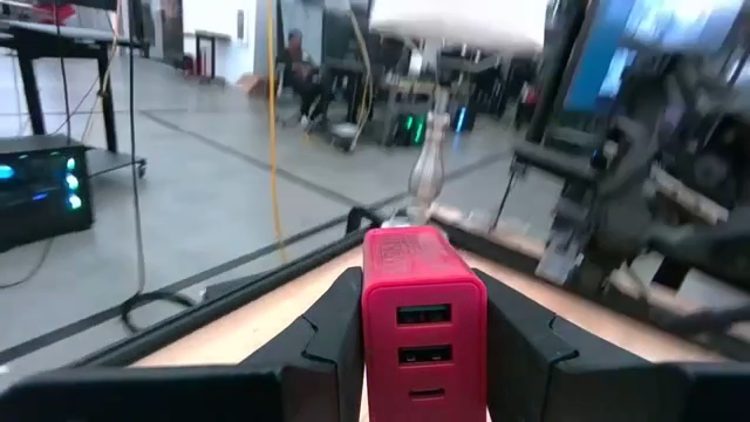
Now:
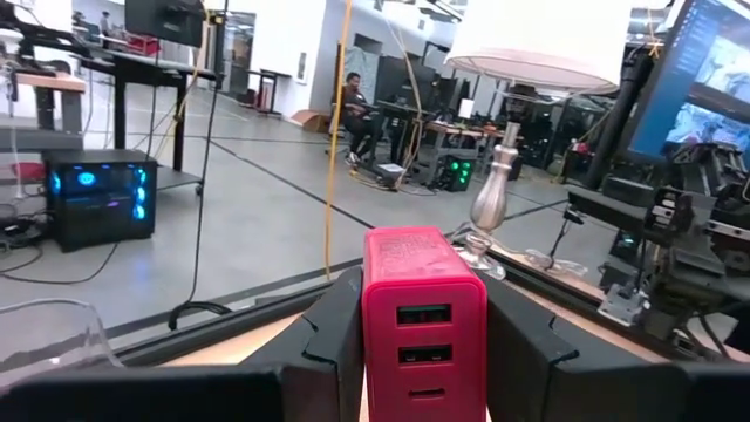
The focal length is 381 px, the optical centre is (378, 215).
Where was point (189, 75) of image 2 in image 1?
[109, 44]
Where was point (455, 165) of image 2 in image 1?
[409, 121]
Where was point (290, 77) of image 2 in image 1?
[229, 38]
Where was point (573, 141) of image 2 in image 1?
[525, 85]
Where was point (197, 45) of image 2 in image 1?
[112, 8]
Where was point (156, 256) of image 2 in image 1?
[100, 247]
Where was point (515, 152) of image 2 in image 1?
[446, 120]
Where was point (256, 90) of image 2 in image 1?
[193, 55]
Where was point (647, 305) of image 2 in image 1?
[581, 258]
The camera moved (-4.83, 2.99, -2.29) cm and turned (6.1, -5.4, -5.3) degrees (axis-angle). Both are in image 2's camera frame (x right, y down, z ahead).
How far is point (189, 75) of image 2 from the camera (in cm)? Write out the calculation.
Match in image 1: (109, 44)
Lens distortion: small
Corrected for the turn = (109, 44) rotated by (-6.1, 5.4, 5.3) degrees = (182, 79)
Parallax in x = 182 - 189 = -7 px, too small to triangulate
Depth ≈ 272.9 cm
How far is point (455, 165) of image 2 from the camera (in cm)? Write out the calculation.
Match in image 1: (409, 121)
Lens distortion: small
Corrected for the turn = (409, 121) rotated by (-6.1, 5.4, 5.3) degrees = (451, 167)
Parallax in x = 451 - 455 = -4 px, too small to triangulate
Depth ≈ 508.6 cm
